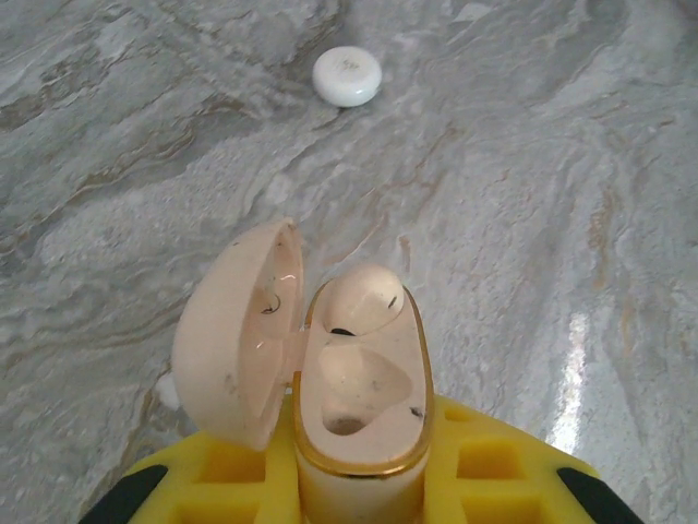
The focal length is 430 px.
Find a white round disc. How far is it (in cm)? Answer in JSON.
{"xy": [347, 75], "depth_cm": 29.7}
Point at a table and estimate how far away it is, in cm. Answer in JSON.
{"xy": [525, 165], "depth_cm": 28.9}
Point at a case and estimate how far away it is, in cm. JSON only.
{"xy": [360, 381], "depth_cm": 7.1}
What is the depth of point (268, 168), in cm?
28.7
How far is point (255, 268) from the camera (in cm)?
6.9
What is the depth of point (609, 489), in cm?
5.6
